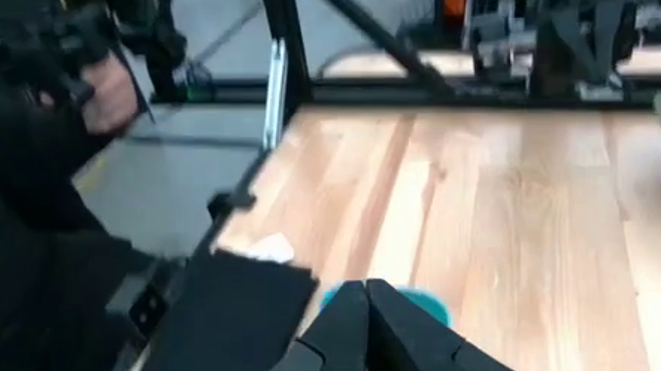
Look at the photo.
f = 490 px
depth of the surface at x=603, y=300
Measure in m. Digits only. 0.410
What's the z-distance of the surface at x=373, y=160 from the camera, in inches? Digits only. 24.3
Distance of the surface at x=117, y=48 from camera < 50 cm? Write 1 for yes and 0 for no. 0
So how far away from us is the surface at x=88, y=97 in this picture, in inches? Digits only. 25.9
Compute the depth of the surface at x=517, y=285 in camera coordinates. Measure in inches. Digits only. 17.1
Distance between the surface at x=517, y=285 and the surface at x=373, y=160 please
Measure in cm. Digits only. 24.8
